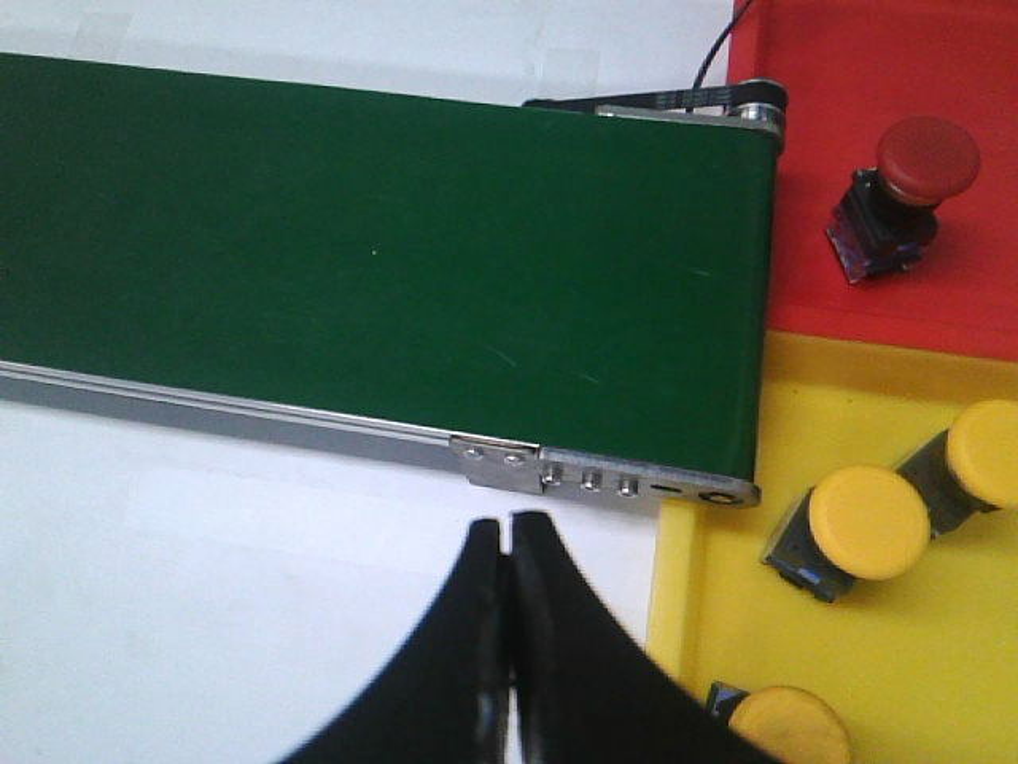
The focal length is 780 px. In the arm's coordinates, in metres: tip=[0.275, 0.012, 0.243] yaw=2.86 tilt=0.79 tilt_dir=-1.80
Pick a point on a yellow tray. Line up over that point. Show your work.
Yellow tray: at (700, 591)
Where the gripper would land: (554, 675)
Offset right in the picture ≈ 0.062 m
Offset up in the picture ≈ 0.030 m
Picture right, in the arm's axes = (cos(yaw), sin(yaw)) = (cos(2.86), sin(2.86)) = (-0.961, 0.278)
Picture up, in the arm's axes = (-sin(yaw), cos(yaw)) = (-0.278, -0.961)
Move = offset right × picture right + offset up × picture up = 0.062 × (-0.961, 0.278) + 0.030 × (-0.278, -0.961) = (-0.068, -0.012) m
New position = tip + move = (0.275, 0.012) + (-0.068, -0.012) = (0.207, 0.000) m
Length of the move = √((-0.068)² + (-0.012)²) = 0.069 m
Lined up before moving (within 0.02 m)? 0.069 ≥ 0.02, so no
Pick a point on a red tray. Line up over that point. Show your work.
Red tray: at (955, 64)
Where the gripper would land: (554, 675)
Offset right in the picture ≈ 0.222 m
Offset up in the picture ≈ 0.293 m
Picture right, in the arm's axes = (cos(yaw), sin(yaw)) = (cos(2.86), sin(2.86)) = (-0.961, 0.278)
Picture up, in the arm's axes = (-sin(yaw), cos(yaw)) = (-0.278, -0.961)
Move = offset right × picture right + offset up × picture up = 0.222 × (-0.961, 0.278) + 0.293 × (-0.278, -0.961) = (-0.295, -0.220) m
New position = tip + move = (0.275, 0.012) + (-0.295, -0.220) = (-0.020, -0.208) m
Length of the move = √((-0.295)² + (-0.220)²) = 0.368 m
Lined up before moving (within 0.02 m)? 0.368 ≥ 0.02, so no
